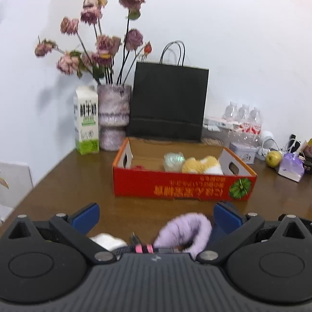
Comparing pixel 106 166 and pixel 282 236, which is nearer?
pixel 282 236

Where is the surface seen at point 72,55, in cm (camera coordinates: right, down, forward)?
(-25.1, -30.3, 43.8)

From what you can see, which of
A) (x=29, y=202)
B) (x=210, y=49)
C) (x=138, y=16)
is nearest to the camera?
(x=29, y=202)

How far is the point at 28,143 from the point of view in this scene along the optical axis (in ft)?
2.439

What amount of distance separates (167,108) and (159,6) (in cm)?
46.1

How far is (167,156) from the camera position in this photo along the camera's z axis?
1.625 feet

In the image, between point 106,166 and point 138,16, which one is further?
point 106,166

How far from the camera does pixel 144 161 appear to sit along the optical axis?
1.895 ft

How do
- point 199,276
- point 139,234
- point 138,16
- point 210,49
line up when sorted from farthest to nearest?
1. point 210,49
2. point 138,16
3. point 139,234
4. point 199,276

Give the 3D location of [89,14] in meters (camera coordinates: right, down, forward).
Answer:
(-0.181, -0.388, 0.350)

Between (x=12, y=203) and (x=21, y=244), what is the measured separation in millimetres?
1224

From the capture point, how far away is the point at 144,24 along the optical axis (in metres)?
0.585

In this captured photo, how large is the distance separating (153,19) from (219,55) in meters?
0.313

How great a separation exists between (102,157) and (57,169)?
162 mm

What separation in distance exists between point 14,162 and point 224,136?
106.7cm

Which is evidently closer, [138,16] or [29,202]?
[29,202]

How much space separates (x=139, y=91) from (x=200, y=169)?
33.7 centimetres

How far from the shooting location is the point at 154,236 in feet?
0.922

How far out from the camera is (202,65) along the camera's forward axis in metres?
0.652

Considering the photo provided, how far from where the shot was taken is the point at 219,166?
436 millimetres

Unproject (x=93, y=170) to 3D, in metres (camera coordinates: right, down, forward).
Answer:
(-0.179, 0.039, 0.494)

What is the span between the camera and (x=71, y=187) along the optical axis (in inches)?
15.53

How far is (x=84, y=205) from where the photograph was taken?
33.9 centimetres
